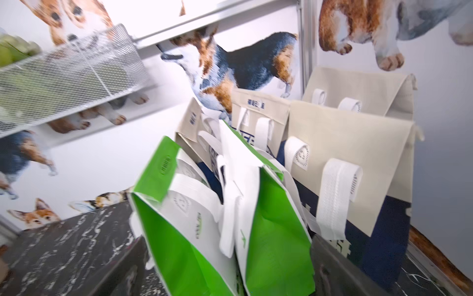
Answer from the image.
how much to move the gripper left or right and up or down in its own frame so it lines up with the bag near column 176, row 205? The gripper should go 6.0 centimeters left and 4.5 centimeters down.
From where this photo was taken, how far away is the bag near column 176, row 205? Roughly 18.4 centimeters.
